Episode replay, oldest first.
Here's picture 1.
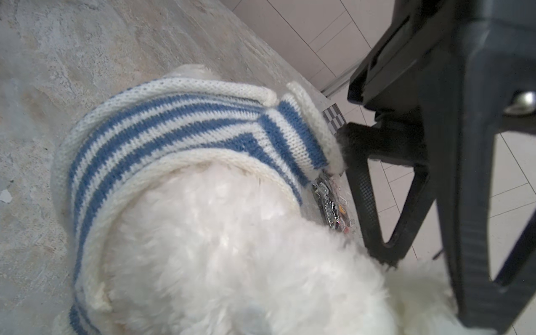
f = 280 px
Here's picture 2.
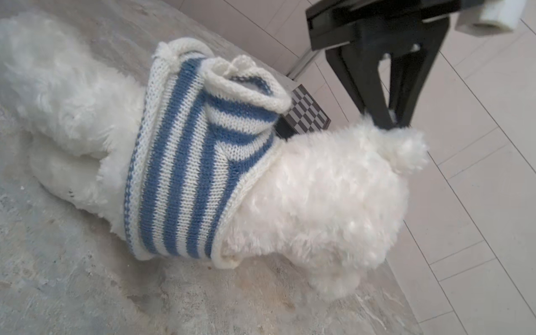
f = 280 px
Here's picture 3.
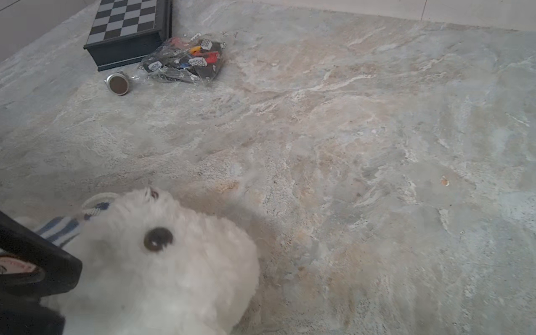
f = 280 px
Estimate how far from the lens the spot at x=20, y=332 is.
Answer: 0.10 m
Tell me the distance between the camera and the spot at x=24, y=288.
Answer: 0.13 m
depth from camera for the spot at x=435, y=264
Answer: 0.23 m
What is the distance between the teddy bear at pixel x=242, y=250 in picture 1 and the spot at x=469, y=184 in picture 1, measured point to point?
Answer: 0.07 m
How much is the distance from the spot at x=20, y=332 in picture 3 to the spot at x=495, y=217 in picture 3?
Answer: 0.33 m
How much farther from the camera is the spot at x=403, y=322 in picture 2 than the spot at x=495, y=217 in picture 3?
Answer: 0.29 m
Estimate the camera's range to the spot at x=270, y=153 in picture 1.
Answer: 0.12 m
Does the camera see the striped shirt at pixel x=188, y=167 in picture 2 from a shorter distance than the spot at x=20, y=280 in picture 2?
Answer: yes
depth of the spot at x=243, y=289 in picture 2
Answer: 0.32 m
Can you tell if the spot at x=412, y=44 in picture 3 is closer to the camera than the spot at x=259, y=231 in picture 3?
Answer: no
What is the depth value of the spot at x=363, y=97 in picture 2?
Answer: 0.20 m
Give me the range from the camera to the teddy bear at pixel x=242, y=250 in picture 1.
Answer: 0.10 m
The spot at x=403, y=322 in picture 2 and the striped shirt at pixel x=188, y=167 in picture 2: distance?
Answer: 0.57 m
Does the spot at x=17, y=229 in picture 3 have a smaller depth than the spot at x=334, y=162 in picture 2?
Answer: yes
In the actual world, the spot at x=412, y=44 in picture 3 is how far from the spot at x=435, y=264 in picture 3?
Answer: 0.33 m
